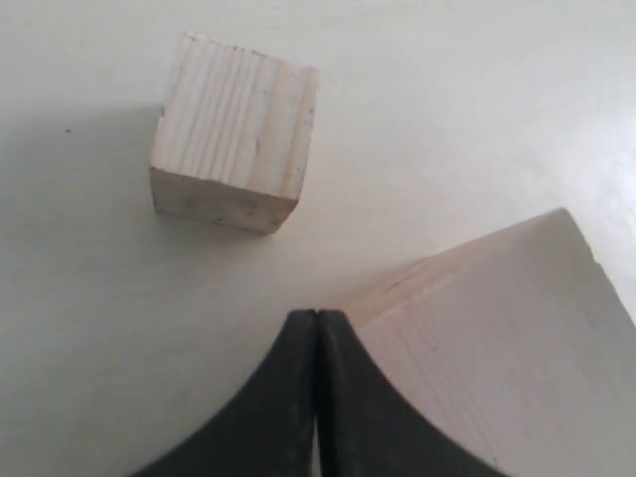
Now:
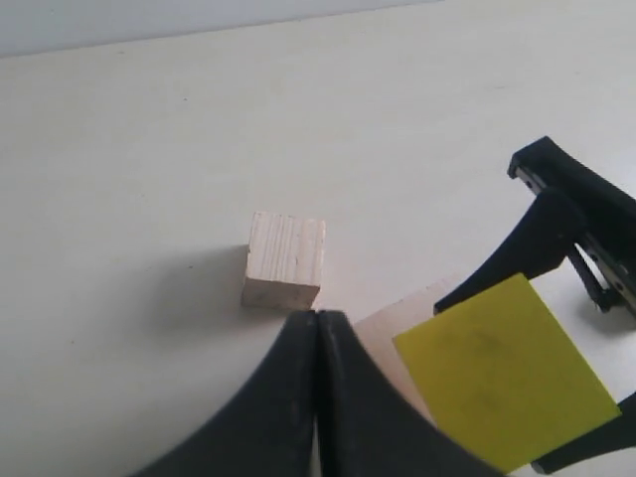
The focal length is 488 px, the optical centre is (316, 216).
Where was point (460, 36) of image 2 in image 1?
out of view
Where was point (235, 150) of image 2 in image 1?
out of view
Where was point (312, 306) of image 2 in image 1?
[283, 223]
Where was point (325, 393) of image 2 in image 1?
on the gripper
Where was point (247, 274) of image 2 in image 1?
[154, 161]
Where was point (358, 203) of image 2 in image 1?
[381, 55]
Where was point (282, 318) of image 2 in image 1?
[229, 239]
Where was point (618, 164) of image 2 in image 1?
out of view
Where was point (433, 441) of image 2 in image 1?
on the gripper
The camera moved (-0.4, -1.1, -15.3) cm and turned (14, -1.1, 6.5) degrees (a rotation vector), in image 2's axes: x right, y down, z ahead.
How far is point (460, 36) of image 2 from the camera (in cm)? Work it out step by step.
Same point in image 1: out of view, so can't triangulate
Depth by eye ≈ 54.8 cm
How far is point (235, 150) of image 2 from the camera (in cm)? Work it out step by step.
Same point in image 1: out of view, so can't triangulate
Depth by eye ≈ 41.1 cm
